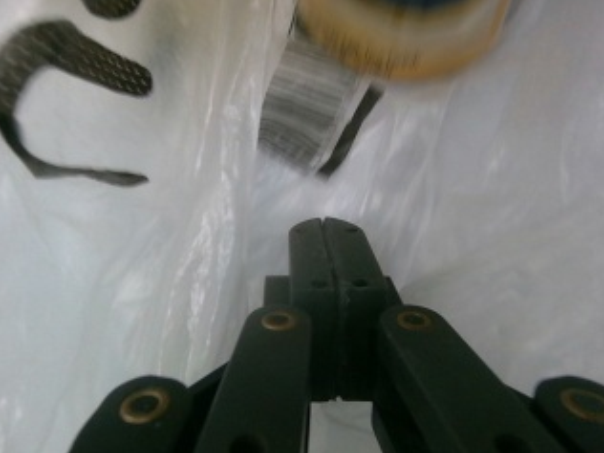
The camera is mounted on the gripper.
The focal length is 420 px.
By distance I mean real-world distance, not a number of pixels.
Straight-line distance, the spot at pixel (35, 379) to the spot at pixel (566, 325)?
about 16.0 cm
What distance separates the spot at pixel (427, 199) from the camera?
about 11.7 cm
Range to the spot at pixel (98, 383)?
about 12.6 cm
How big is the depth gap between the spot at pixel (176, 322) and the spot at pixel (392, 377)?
about 5.4 cm
